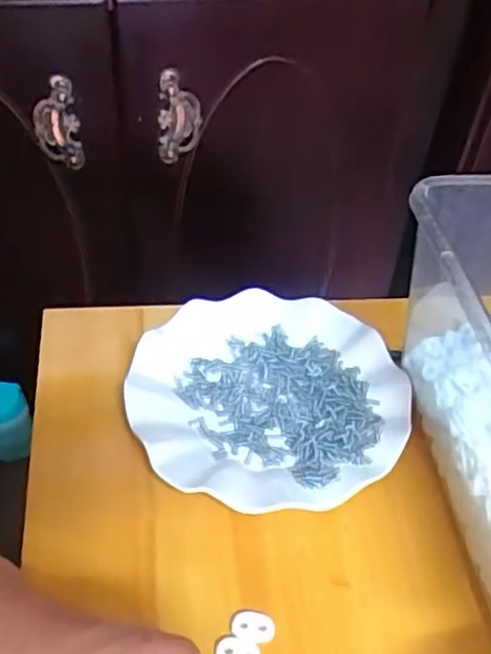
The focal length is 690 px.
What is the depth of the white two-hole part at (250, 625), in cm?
36.7
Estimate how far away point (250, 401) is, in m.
0.455
